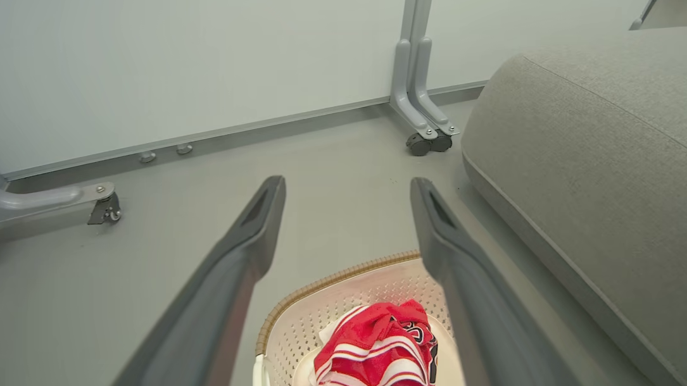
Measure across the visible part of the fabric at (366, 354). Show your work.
Real size ≈ 16.4 cm
Opposite edges: (317, 354), (435, 354)
Size in pixels = 435 - 317 = 118 px
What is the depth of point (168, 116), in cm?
69.1
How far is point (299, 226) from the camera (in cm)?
64.6
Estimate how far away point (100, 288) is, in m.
0.537
